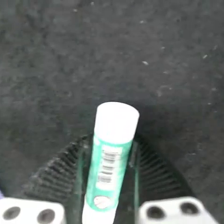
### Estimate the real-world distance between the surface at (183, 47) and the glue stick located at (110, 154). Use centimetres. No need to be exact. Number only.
6

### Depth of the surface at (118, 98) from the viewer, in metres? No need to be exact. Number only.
0.11

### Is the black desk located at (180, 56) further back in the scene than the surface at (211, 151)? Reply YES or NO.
NO

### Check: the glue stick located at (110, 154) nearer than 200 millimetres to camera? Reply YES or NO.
YES

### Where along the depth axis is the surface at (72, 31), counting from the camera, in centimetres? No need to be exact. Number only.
10

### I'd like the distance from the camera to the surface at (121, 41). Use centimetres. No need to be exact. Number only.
10

